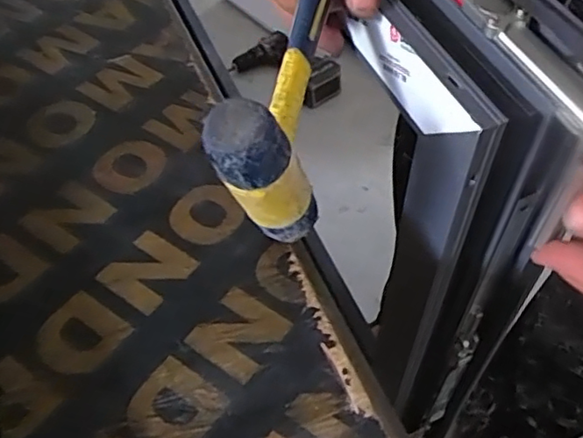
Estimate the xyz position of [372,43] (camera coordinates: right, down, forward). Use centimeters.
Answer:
(4.4, -9.4, 30.8)

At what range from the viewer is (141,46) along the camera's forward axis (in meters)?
0.37

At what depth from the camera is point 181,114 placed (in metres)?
0.33

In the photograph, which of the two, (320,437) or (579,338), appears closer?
(320,437)

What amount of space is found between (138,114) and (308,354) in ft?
0.56

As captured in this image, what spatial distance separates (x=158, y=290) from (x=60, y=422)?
2.43 inches

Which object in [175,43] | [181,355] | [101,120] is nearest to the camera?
[181,355]

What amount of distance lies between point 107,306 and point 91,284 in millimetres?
15

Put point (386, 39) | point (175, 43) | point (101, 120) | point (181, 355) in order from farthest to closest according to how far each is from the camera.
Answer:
point (175, 43)
point (101, 120)
point (386, 39)
point (181, 355)

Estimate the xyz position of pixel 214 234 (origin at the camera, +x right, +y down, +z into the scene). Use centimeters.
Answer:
(-3.5, 0.7, 27.8)

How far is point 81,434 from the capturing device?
22.9 centimetres

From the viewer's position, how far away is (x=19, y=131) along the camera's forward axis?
325mm

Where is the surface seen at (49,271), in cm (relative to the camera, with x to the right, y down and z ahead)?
(-10.5, 2.3, 27.3)

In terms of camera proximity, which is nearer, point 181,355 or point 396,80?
point 181,355

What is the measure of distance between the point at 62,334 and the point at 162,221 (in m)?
0.07

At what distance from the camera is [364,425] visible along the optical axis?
0.22 metres

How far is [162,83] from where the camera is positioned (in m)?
0.34

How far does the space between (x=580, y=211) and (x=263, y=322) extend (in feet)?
0.47

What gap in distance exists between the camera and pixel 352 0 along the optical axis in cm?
28.1

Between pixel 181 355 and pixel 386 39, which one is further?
pixel 386 39

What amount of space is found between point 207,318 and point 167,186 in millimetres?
77

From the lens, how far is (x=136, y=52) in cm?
36.5

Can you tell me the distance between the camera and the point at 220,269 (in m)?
0.27
